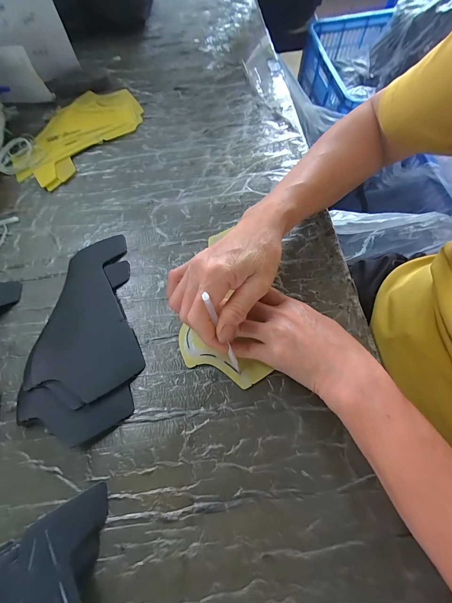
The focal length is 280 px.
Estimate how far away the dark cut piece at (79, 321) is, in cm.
31.0
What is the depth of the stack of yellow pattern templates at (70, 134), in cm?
43.7
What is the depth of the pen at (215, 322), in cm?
25.4
